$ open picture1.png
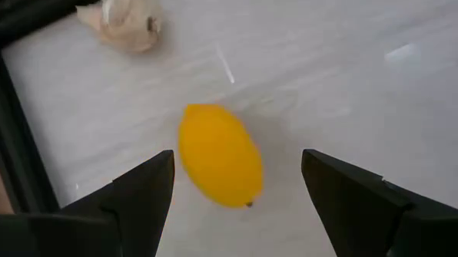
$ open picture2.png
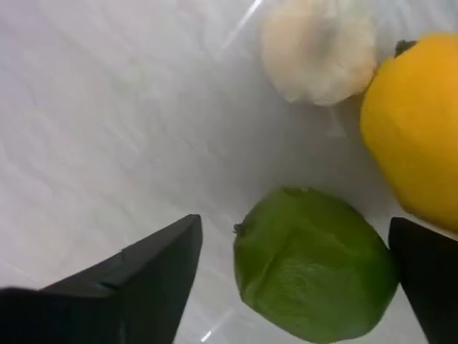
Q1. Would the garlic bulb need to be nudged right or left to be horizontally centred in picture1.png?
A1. right

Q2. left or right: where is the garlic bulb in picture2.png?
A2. right

